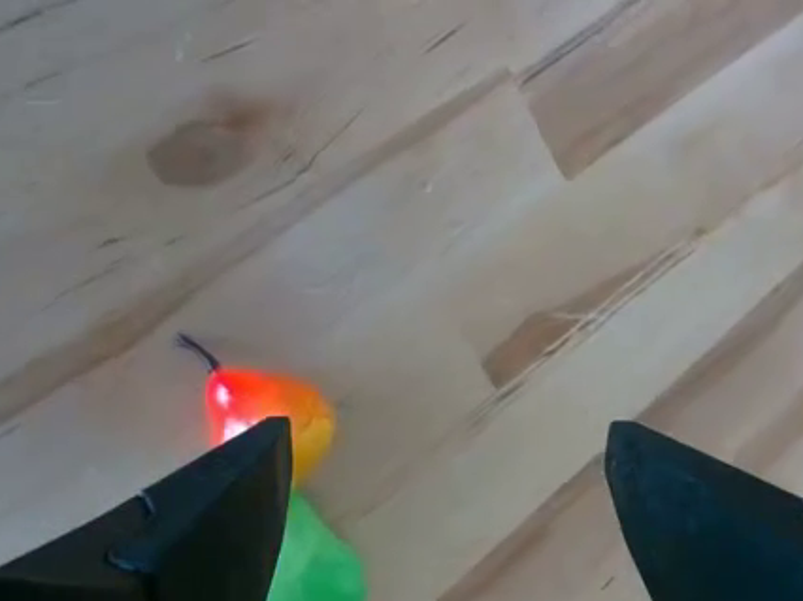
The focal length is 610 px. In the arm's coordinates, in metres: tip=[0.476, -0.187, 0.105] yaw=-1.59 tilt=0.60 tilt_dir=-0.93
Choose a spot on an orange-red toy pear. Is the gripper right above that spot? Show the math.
Orange-red toy pear: pixel (249, 394)
Where the gripper would land: (327, 419)
Offset right in the picture ≈ -0.018 m
Offset up in the picture ≈ 0.007 m
Picture right, in the arm's axes = (cos(yaw), sin(yaw)) = (cos(-1.59), sin(-1.59)) = (-0.019, -1.000)
Picture up, in the arm's axes = (-sin(yaw), cos(yaw)) = (1.000, -0.019)
Move = offset right * picture right + offset up * picture up = -0.018 * (-0.019, -1.000) + 0.007 * (1.000, -0.019) = (0.007, 0.018) m
Target = tip + move = (0.476, -0.187) + (0.007, 0.018) = (0.483, -0.169) m
Length of the move = sqrt(0.007^2 + 0.018^2) = 0.019 m
Lined up (within 0.02 m)? 0.019 < 0.02, so yes
